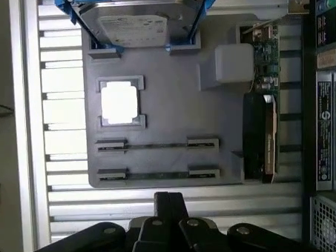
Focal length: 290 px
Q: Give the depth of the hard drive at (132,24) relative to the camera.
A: Around 25.7 centimetres.
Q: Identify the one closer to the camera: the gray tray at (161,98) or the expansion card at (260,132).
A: The expansion card.
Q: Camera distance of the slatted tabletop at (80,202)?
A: Around 37.5 centimetres.
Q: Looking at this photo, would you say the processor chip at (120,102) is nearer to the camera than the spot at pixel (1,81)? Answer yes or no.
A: Yes.
